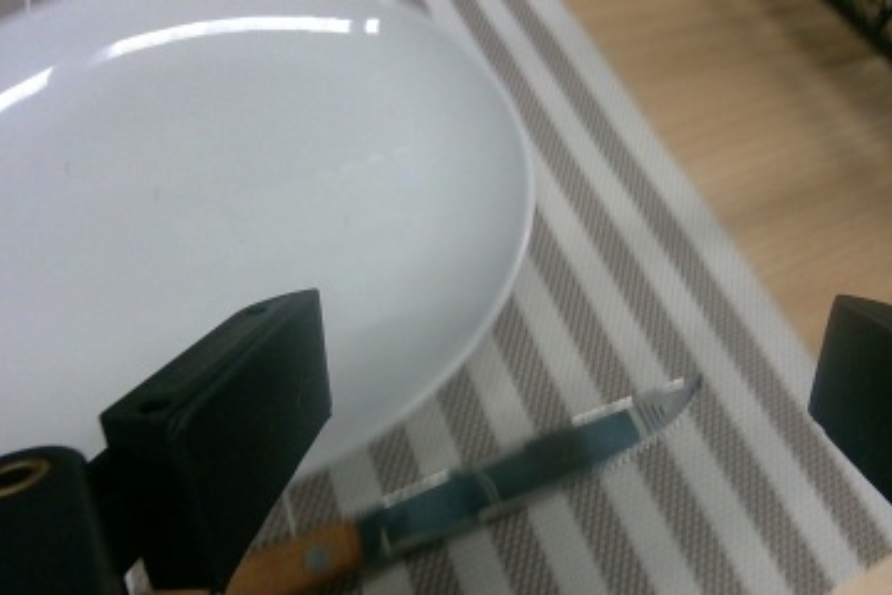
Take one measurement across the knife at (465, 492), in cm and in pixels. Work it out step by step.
Real size ≈ 1.5 cm
Edges: (456, 470), (480, 525)
Size in pixels = sqrt((480 - 456)^2 + (525 - 470)^2) = 60 px
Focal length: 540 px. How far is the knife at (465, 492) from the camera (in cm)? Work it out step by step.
Depth = focal length * real size / size in pixels = 540 * 1.5 / 60 = 13.5 cm
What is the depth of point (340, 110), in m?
0.200
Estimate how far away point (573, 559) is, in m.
0.140
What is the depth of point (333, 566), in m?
0.126
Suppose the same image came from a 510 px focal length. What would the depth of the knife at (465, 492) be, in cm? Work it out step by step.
Depth = focal length * real size / size in pixels = 510 * 1.5 / 60 = 12.8 cm
